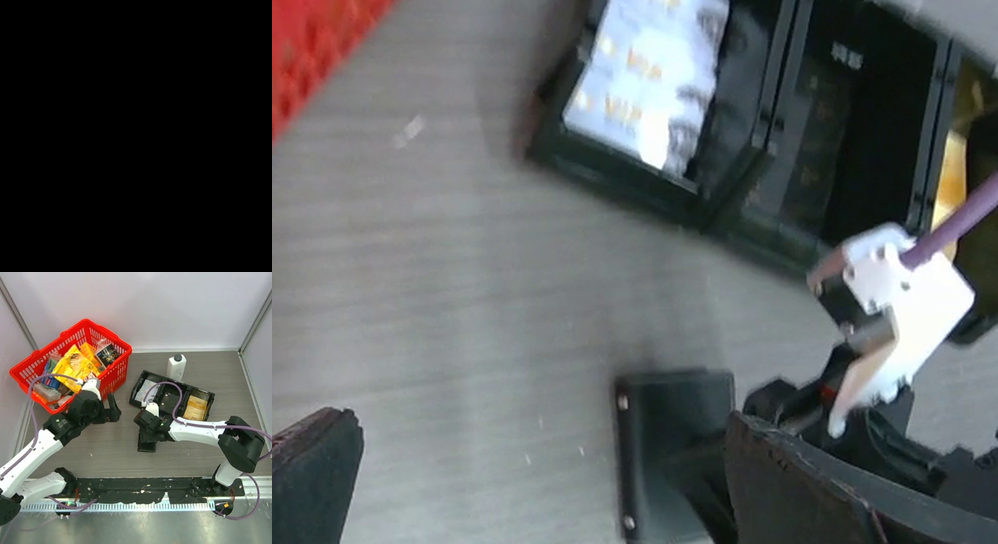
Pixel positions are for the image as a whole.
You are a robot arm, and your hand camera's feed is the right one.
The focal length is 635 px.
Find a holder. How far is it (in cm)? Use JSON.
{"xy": [673, 473], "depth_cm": 35.9}
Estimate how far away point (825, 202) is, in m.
0.46
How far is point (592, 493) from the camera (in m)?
0.39
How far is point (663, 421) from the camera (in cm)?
39.1
